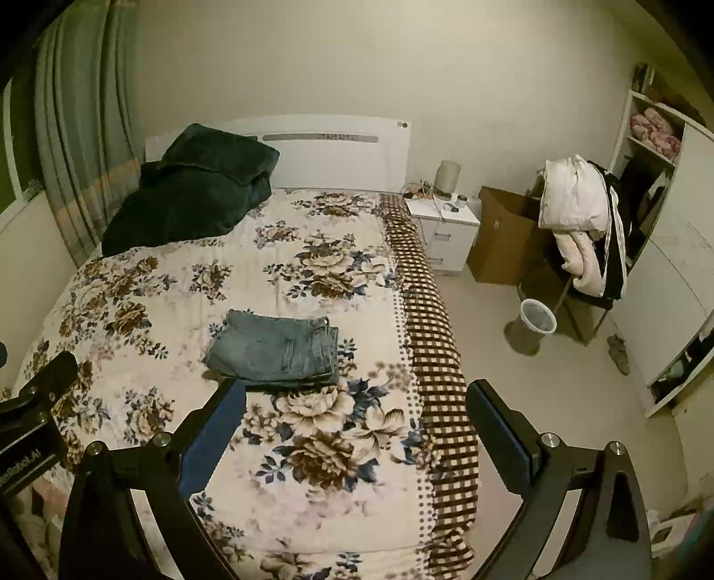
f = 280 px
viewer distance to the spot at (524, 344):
132 centimetres
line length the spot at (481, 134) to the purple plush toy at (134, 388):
Not in frame
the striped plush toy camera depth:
Striped plush toy not visible
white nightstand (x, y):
(446, 232)
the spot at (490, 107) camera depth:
120 centimetres
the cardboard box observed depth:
147 centimetres
